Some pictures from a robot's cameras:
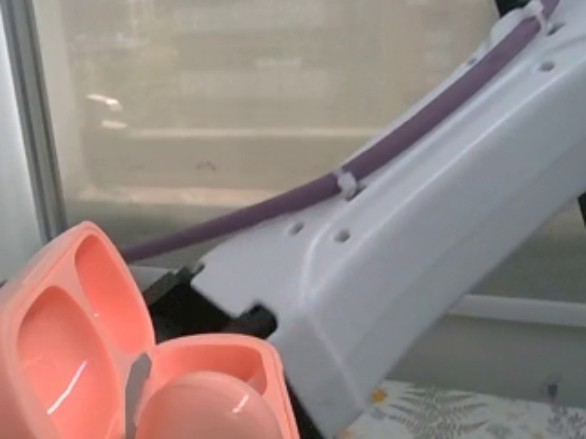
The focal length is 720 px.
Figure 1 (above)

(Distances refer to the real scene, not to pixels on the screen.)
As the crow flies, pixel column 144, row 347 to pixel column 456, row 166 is 0.163 meters.
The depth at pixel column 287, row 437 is 0.074 meters.
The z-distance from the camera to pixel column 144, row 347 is 0.095 meters.
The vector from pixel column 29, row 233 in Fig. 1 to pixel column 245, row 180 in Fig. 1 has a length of 0.323 meters.
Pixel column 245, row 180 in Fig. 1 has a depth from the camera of 0.935 meters.
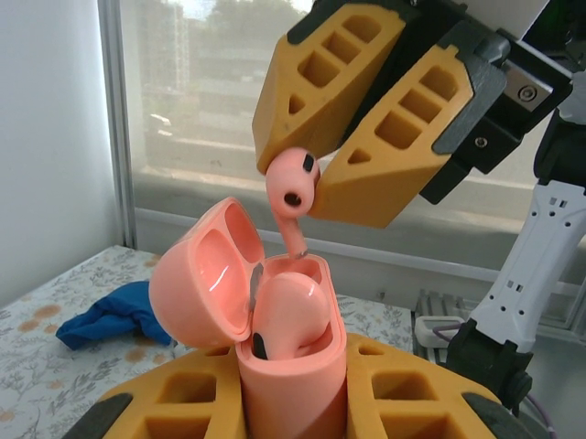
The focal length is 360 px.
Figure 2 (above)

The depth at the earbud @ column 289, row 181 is 0.091 meters.
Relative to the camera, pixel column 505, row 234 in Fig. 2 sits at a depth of 0.761 meters.
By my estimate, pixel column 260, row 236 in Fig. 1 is 0.250 meters from the camera.
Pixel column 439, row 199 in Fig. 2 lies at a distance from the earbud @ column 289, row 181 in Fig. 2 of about 0.099 meters.
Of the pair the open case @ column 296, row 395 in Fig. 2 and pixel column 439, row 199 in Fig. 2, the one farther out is pixel column 439, row 199 in Fig. 2.
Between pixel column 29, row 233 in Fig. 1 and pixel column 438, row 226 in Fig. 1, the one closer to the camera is pixel column 438, row 226 in Fig. 1.
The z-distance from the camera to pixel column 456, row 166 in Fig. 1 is 0.237 meters.
